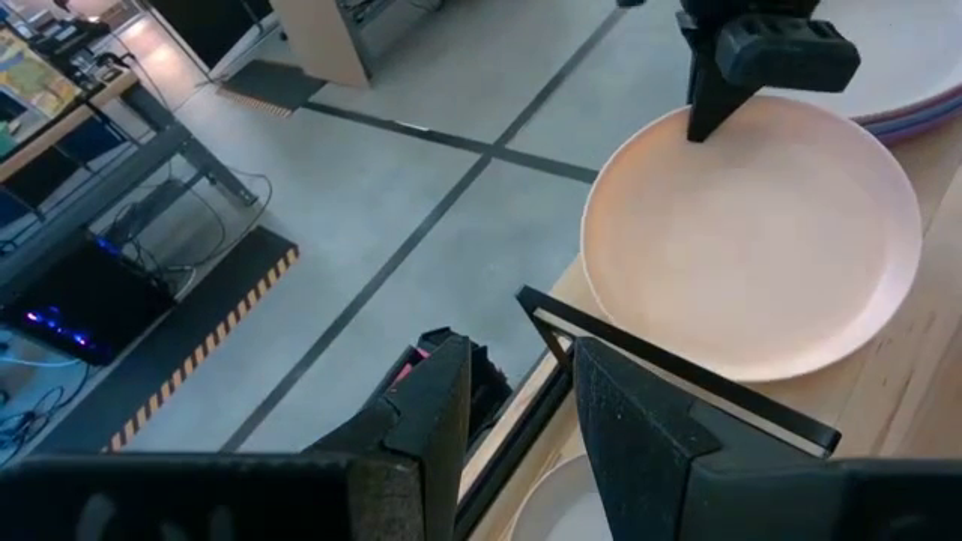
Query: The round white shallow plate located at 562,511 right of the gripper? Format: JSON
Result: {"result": true}
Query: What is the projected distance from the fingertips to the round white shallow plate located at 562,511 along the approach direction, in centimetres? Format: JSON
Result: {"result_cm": 22.7}
